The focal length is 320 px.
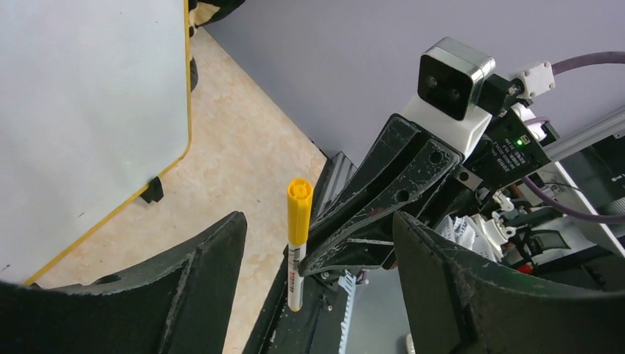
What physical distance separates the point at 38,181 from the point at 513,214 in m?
1.507

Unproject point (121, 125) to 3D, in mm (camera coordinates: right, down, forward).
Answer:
(-186, -49, 299)

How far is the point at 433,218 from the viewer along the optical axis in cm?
23.1

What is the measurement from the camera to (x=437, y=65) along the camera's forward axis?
0.654 ft

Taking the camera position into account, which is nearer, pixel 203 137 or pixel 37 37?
pixel 37 37

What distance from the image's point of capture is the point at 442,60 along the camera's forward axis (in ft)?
0.641

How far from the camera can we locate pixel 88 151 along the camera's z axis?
0.271 metres

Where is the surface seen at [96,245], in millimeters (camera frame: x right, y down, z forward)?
(-226, 69, 321)

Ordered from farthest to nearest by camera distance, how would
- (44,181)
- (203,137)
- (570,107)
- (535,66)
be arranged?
(570,107) → (203,137) → (44,181) → (535,66)

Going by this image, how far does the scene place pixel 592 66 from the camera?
2.016 feet

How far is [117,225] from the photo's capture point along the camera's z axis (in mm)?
346

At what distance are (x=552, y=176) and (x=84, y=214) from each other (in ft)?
3.488

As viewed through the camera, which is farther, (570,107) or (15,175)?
(570,107)

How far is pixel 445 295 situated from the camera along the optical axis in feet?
0.281

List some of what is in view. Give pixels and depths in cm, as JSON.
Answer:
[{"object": "whiteboard", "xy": [88, 96], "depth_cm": 25.3}, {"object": "marker", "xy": [298, 244], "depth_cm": 17.3}]

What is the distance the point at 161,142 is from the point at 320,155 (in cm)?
44.4

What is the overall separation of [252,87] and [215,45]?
0.117m

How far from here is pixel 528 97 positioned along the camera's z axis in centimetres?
19.7
